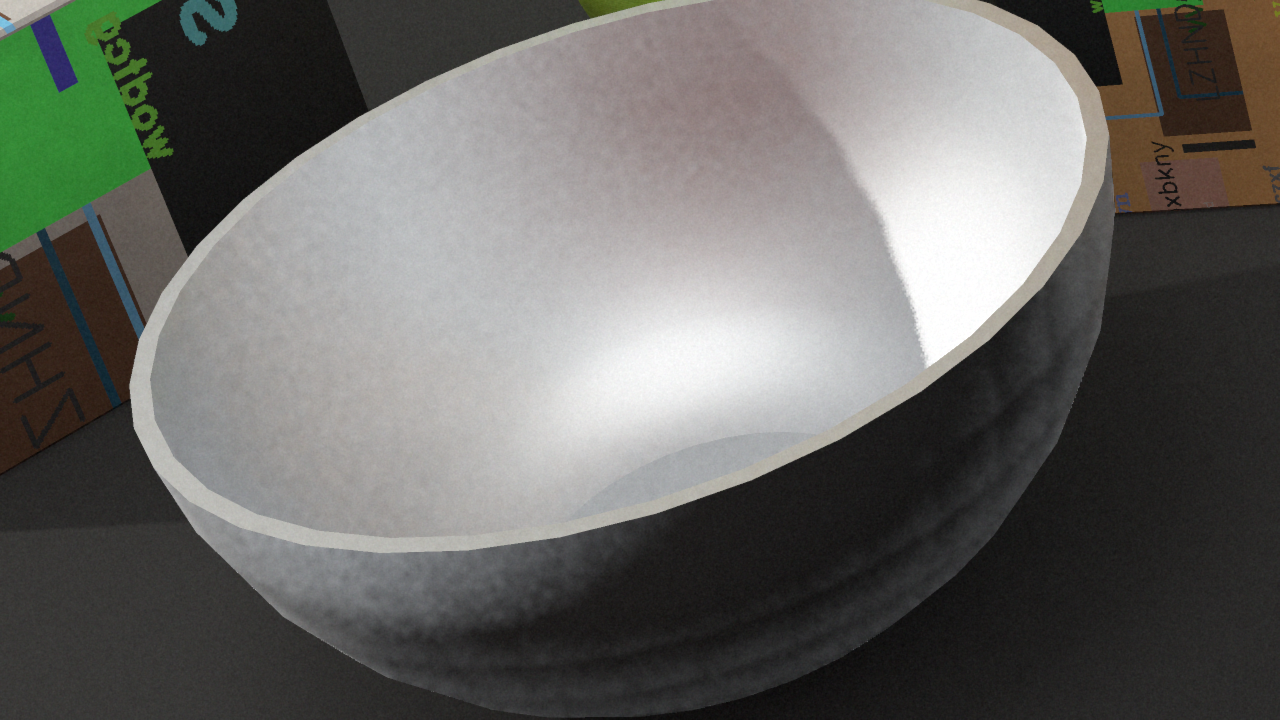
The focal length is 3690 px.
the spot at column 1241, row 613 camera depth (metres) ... 0.485
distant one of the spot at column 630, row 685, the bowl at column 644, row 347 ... bowl at column 644, row 347
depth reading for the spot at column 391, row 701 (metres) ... 0.525
